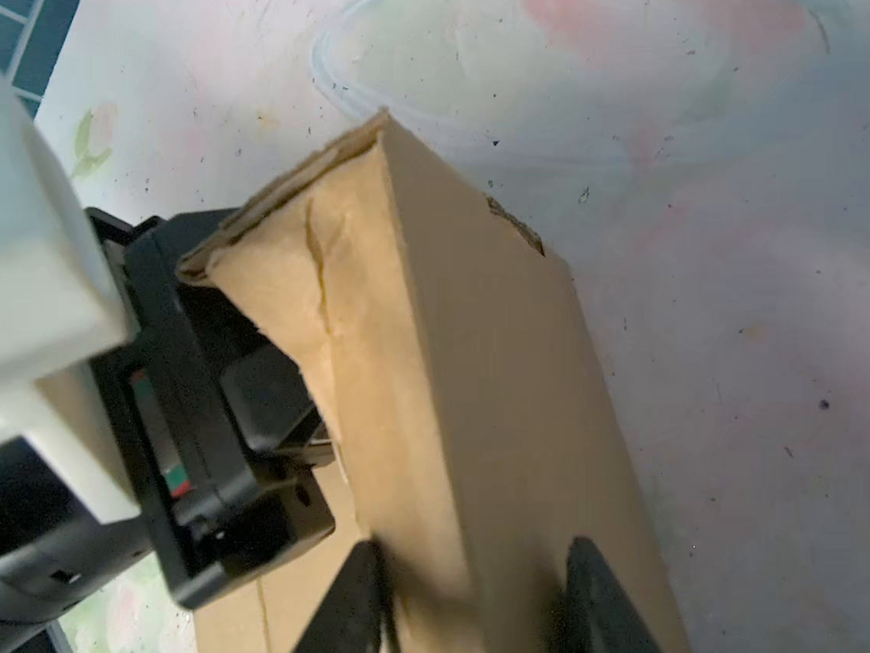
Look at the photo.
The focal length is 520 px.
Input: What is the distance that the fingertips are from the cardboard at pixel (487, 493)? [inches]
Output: 0.7 inches
